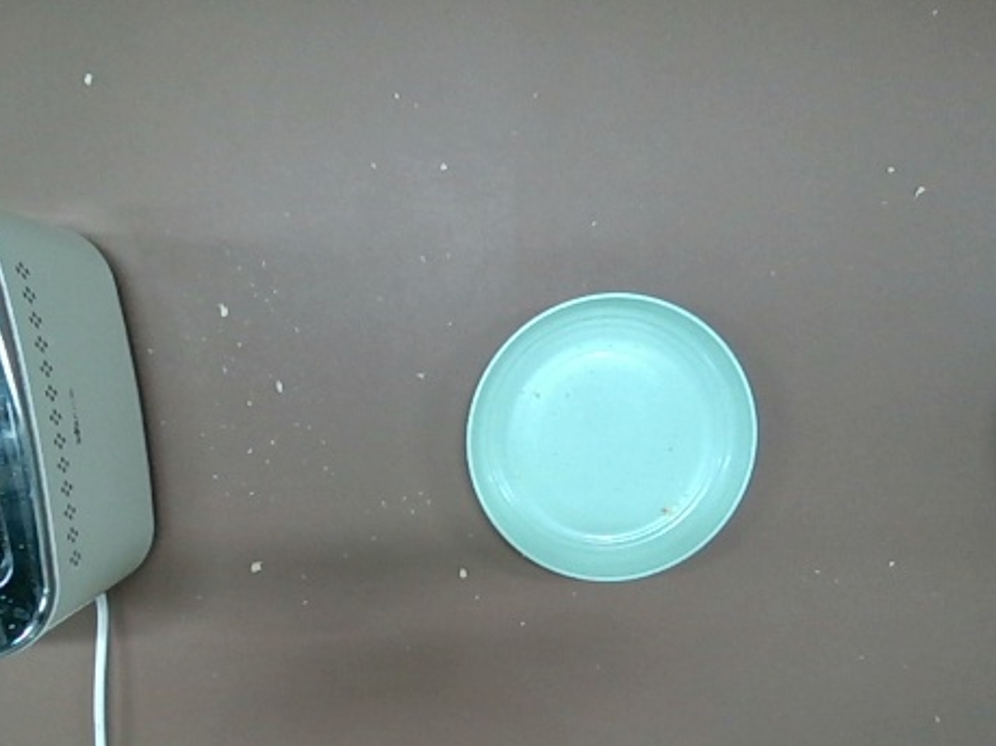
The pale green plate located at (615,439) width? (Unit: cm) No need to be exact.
Around 20 cm
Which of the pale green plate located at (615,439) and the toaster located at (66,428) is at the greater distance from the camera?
The pale green plate
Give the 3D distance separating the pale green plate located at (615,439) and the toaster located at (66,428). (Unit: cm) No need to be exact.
Around 36 cm
